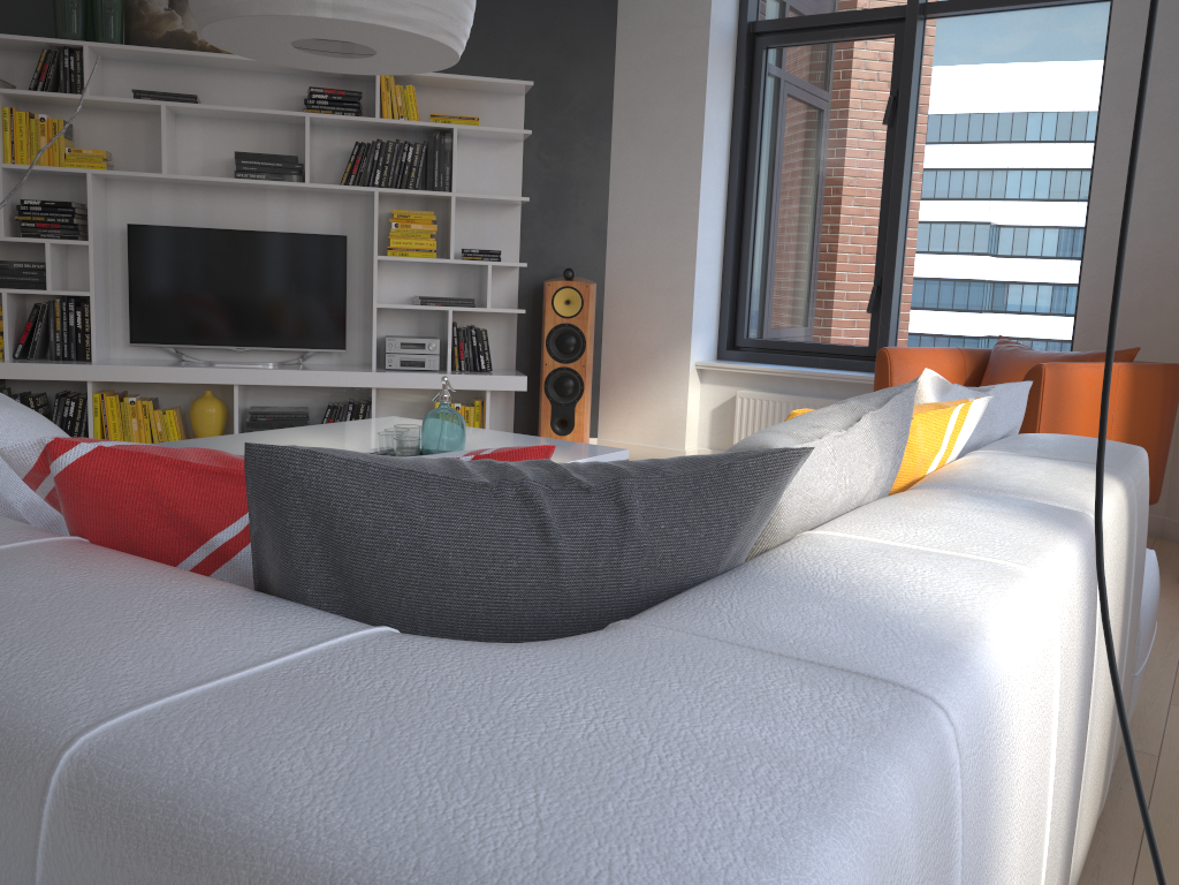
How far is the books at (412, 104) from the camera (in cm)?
538.9
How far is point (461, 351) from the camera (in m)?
5.65
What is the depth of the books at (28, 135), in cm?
509.4
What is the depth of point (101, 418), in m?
5.21
